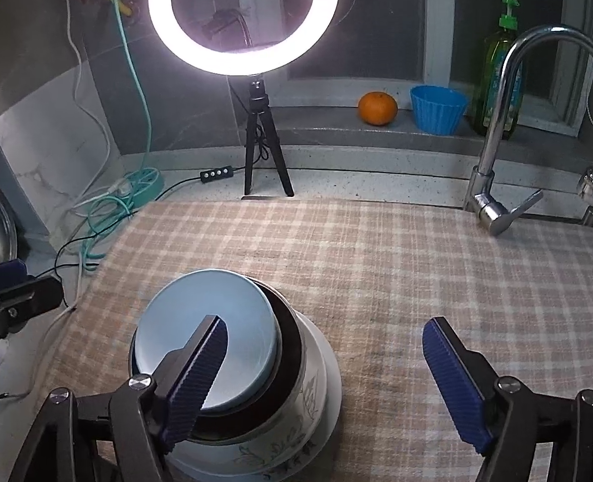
Given the surface at column 153, row 394 and the surface at column 363, row 211, return the one farther from the camera.

surface at column 363, row 211

Which would the camera see as farther away: the surface at column 493, row 279 or the surface at column 529, row 396?

surface at column 493, row 279

Depth-wise, which is further back, the surface at column 334, row 284 or the surface at column 378, row 223?

surface at column 378, row 223

What depth would a depth sensor at the camera report for the surface at column 446, row 46 (cm)? Just the number.

48

